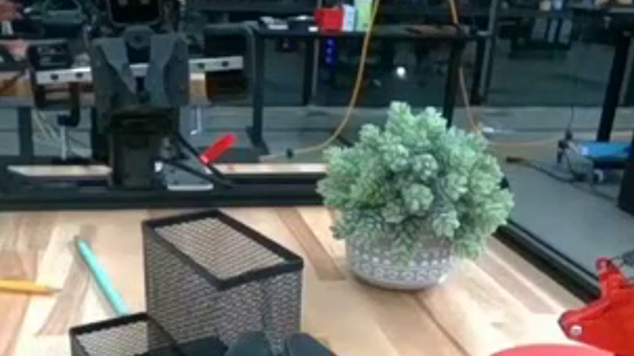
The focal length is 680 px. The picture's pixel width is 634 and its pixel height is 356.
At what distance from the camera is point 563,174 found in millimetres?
4351

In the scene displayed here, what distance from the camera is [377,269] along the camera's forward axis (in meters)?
0.559

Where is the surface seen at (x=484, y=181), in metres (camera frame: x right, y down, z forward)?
(0.123, 0.004, 0.533)

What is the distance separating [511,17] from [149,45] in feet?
15.280

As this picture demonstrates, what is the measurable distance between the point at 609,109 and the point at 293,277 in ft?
15.524

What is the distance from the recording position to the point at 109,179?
0.769m

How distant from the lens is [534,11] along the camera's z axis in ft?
16.099

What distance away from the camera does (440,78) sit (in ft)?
16.409

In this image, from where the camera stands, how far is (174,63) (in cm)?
57.3

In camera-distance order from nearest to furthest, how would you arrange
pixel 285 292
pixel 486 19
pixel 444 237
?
pixel 285 292, pixel 444 237, pixel 486 19

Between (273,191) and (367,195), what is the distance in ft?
0.872

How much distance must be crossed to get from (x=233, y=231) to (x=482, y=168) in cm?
21.9

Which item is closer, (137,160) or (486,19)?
(137,160)

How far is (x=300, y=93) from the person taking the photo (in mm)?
4965

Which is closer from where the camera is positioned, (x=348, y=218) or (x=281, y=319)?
(x=281, y=319)

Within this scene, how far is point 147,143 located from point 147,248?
1.125 ft

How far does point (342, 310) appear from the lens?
539mm

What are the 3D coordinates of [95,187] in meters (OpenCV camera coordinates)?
(-0.250, 0.010, 0.746)

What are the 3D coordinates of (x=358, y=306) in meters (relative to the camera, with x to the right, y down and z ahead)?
(0.032, 0.104, 0.549)

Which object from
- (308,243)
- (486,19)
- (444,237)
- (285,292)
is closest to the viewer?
(285,292)

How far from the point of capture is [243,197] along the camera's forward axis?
0.776 meters
